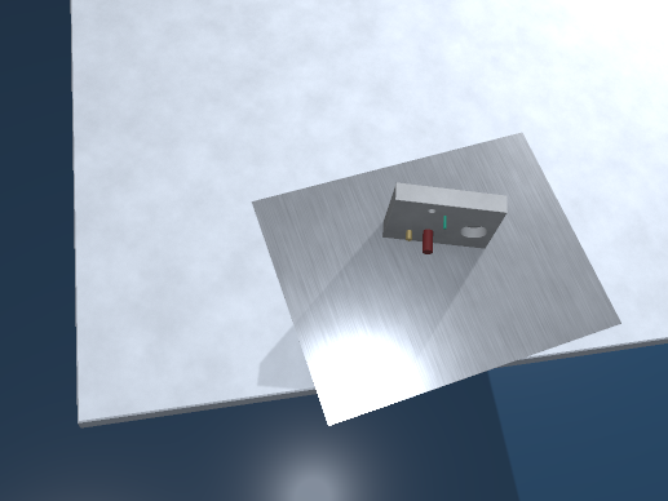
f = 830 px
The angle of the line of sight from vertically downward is 25 degrees.
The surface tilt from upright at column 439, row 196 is 90 degrees.
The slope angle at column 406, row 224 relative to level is 90 degrees.
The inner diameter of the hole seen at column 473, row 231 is 4 centimeters.
